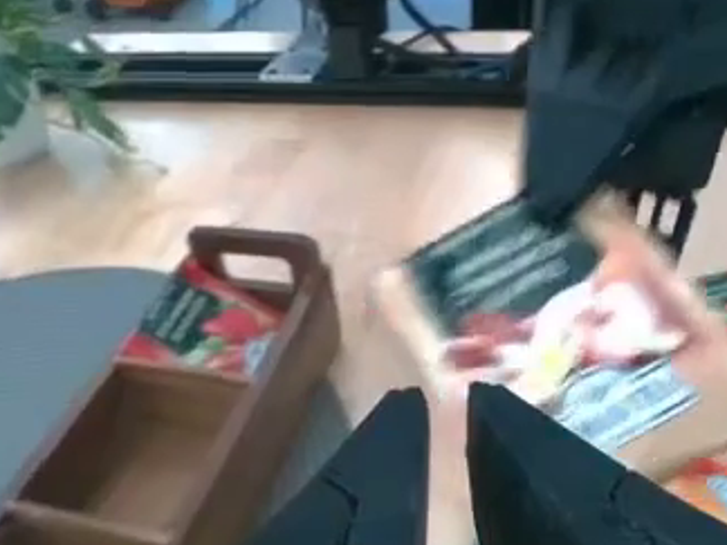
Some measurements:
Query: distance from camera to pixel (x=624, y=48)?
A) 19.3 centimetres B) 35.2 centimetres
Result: A
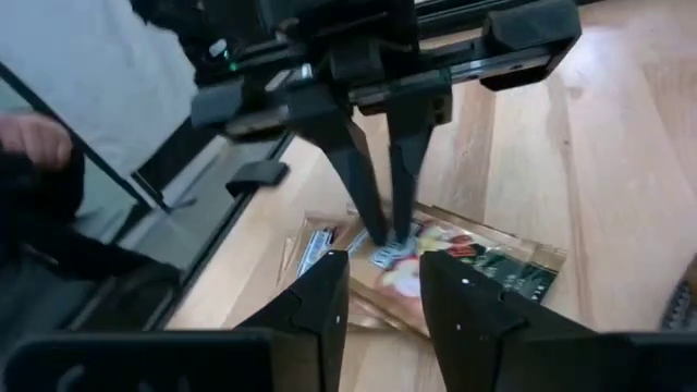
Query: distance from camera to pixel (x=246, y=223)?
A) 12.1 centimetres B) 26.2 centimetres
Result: B
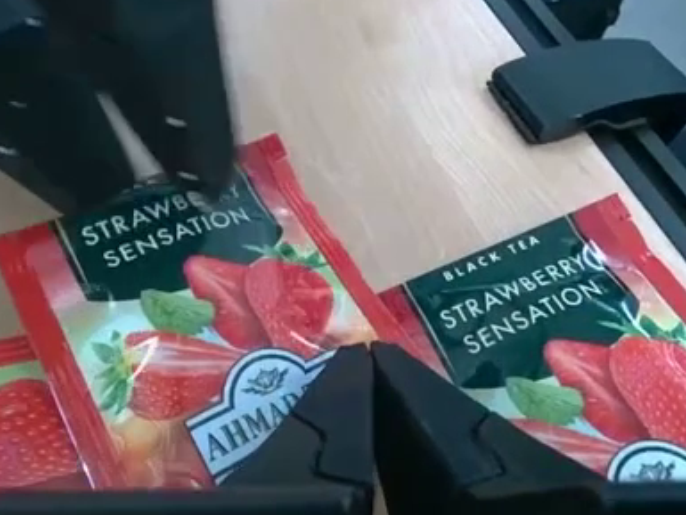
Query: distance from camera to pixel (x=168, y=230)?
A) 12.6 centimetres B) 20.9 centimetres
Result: A
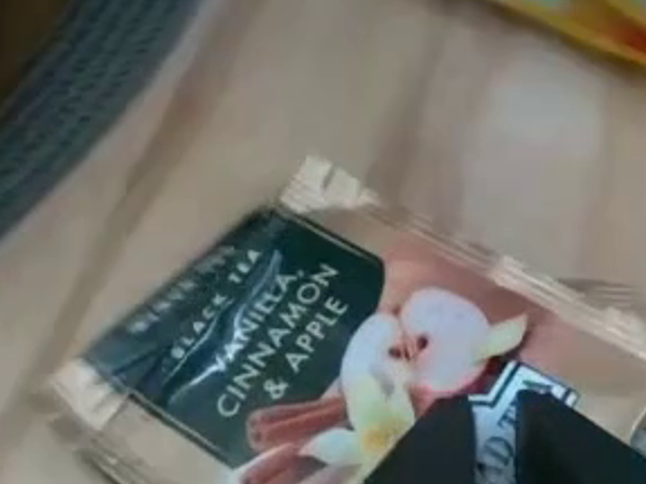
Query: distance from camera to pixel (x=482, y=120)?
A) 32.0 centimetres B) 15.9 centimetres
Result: B
